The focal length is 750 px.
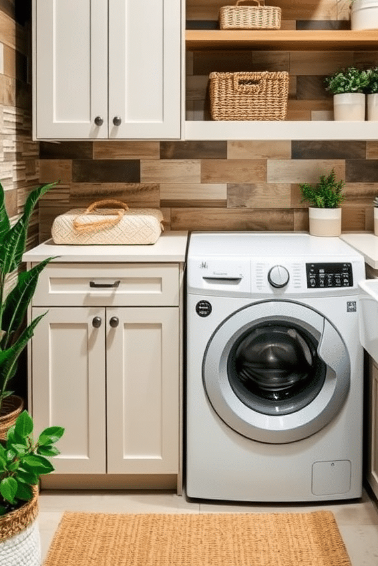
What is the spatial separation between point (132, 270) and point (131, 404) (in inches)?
19.7

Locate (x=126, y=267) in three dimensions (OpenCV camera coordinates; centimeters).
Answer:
(-23, -6, 275)

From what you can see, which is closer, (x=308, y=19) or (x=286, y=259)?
(x=286, y=259)

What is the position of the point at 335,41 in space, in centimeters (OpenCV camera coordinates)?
(61, -100, 305)

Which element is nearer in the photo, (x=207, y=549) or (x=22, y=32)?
(x=207, y=549)

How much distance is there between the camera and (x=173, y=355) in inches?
110

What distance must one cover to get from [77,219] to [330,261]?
100 cm

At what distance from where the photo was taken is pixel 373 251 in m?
2.77

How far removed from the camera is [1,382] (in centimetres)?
225

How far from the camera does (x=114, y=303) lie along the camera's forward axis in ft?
9.09

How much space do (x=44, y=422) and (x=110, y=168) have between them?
3.86ft

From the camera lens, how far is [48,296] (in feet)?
9.09

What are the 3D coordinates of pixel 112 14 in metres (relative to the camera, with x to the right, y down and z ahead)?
(-0.30, -1.05, 2.90)

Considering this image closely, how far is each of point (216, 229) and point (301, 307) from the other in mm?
859

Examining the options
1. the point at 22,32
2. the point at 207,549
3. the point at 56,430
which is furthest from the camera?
the point at 22,32

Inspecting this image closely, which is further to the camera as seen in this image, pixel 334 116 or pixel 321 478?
pixel 334 116

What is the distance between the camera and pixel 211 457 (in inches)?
109

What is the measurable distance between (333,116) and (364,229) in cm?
54

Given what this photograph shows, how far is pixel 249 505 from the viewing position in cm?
281

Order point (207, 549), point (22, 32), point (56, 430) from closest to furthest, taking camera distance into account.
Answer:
point (56, 430) → point (207, 549) → point (22, 32)

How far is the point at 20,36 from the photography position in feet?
10.2

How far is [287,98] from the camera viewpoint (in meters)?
3.24

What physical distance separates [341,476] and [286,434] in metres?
0.27
